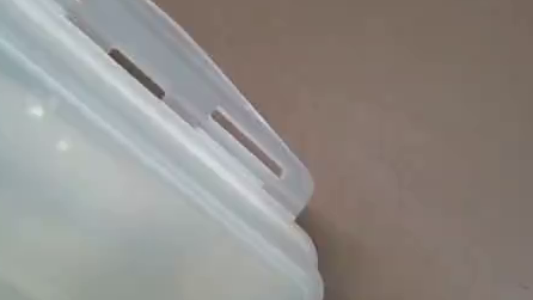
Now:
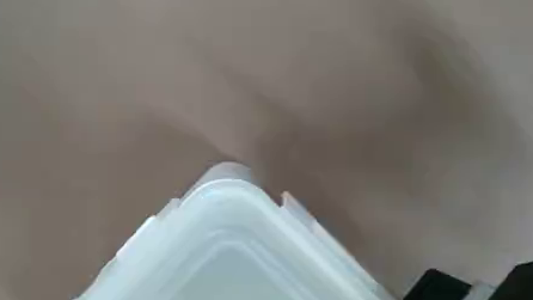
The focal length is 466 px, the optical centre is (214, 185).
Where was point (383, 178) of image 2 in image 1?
out of view
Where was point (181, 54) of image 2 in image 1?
out of view
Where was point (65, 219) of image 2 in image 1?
out of view
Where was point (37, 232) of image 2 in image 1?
out of view
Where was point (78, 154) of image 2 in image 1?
out of view
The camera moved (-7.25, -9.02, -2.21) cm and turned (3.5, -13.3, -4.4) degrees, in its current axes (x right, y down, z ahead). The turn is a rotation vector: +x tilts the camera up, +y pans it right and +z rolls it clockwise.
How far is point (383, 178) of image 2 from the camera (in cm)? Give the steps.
Same point in image 1: out of view, so can't triangulate
Estimated depth ≈ 28.4 cm
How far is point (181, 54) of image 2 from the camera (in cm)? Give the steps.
Same point in image 1: out of view, so can't triangulate
Estimated depth ≈ 27.3 cm
